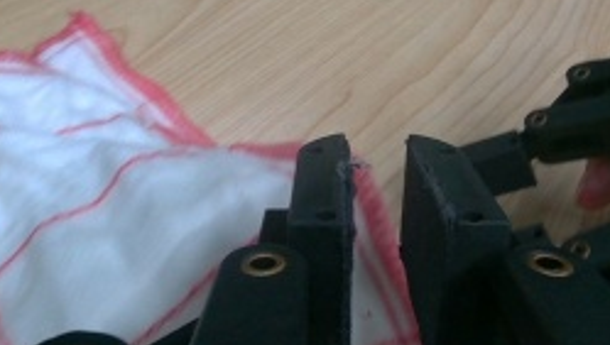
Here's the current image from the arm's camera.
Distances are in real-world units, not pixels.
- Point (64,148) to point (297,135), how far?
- 8.9 centimeters.
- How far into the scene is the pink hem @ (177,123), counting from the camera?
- 21.5 centimeters.
